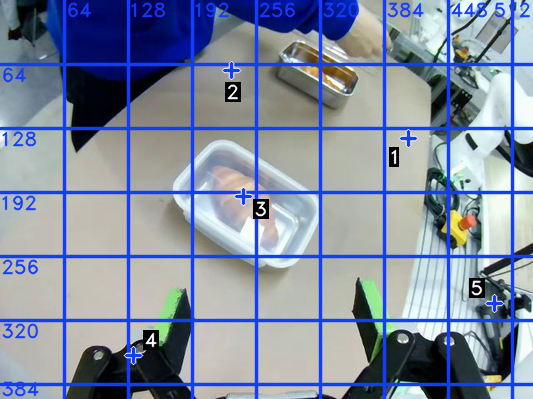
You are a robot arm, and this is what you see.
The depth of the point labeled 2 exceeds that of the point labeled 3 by 19.3 centimeters.
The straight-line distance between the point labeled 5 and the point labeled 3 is 81.4 centimeters.
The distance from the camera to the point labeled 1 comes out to 69.5 centimeters.
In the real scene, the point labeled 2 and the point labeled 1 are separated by 46.1 centimeters, point to point.
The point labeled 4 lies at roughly 9.0 centimeters from the camera.
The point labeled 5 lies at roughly 68.1 centimeters from the camera.
